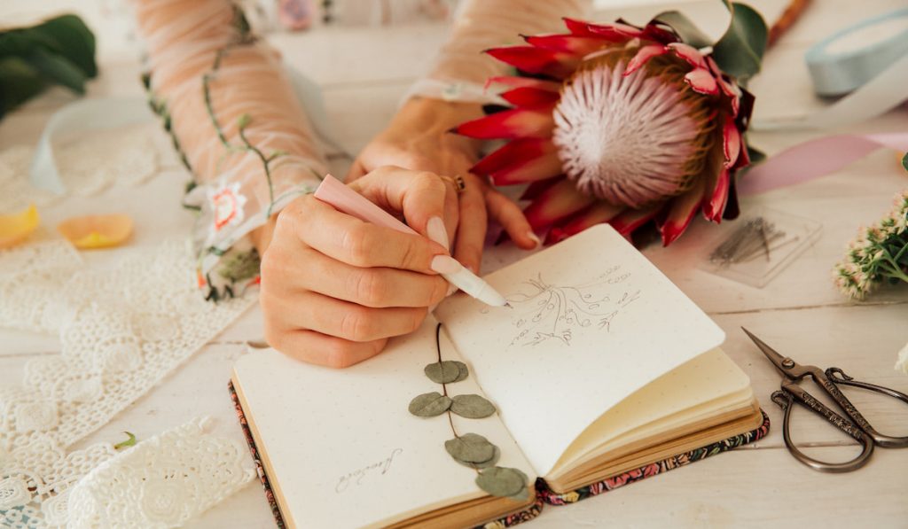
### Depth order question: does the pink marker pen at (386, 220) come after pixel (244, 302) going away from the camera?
No.

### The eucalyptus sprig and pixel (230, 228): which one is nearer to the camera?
The eucalyptus sprig.

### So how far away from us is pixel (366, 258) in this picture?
Roughly 49.9 centimeters.

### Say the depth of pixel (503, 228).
Roughly 62.3 centimeters.

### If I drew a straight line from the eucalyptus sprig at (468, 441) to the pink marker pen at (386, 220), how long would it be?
Roughly 10.2 centimeters.

